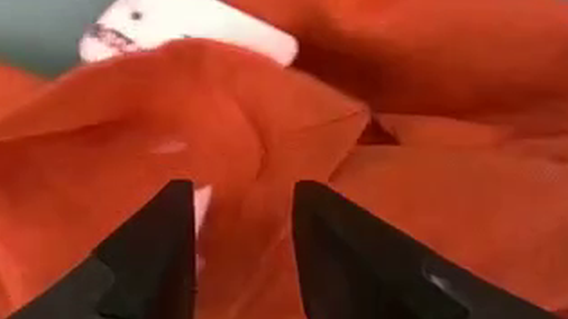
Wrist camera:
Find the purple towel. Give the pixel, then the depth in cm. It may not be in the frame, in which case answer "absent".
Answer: absent
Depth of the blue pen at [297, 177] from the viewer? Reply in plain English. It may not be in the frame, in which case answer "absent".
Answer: absent
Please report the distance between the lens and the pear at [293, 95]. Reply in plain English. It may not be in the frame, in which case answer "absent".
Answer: absent
